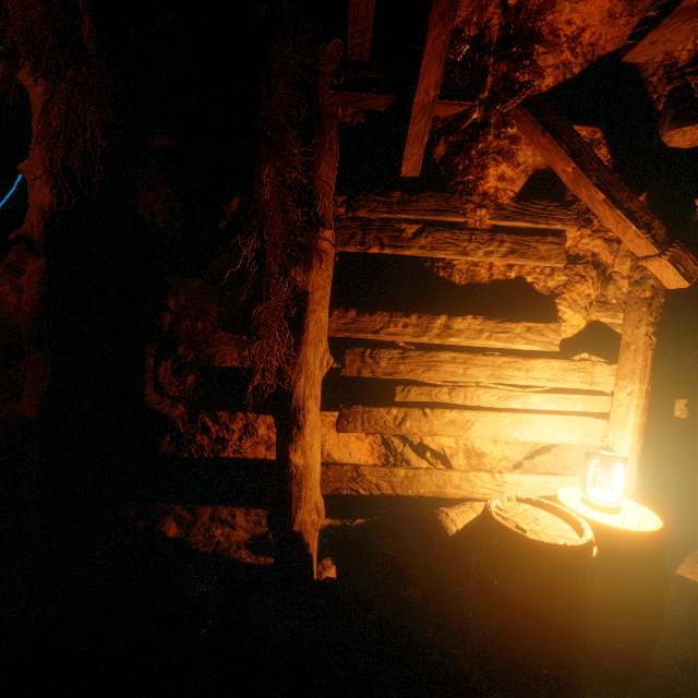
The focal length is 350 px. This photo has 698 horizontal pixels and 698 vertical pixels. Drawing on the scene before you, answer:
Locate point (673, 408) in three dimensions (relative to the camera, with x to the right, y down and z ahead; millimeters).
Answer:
(2811, 515, 3023)

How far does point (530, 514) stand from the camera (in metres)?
2.33

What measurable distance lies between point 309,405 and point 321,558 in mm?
1645

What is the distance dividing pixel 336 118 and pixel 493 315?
2035 mm

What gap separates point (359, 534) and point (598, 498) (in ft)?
6.72

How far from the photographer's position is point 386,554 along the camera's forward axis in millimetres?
3020

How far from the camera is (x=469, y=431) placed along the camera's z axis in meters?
2.98

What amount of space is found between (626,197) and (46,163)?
417 cm

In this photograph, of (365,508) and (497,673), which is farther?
(365,508)

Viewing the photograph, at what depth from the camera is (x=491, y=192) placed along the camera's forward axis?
275cm

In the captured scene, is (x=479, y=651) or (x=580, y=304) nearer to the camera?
(x=479, y=651)

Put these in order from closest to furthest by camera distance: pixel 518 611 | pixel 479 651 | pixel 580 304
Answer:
pixel 518 611 → pixel 479 651 → pixel 580 304

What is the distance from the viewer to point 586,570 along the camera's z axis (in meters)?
1.97

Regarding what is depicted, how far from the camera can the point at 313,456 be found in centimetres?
268

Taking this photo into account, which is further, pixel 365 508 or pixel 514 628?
pixel 365 508

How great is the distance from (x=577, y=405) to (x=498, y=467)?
102cm

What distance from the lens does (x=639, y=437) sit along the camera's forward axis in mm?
2750

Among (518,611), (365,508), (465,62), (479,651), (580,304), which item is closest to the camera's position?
(518,611)

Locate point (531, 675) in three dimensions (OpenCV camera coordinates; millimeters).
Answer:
(1038, 1856, 1983)

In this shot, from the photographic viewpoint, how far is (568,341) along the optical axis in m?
3.10

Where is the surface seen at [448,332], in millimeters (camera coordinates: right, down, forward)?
(827, -140, 2893)

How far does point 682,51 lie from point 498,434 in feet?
9.49

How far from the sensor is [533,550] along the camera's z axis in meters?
1.98
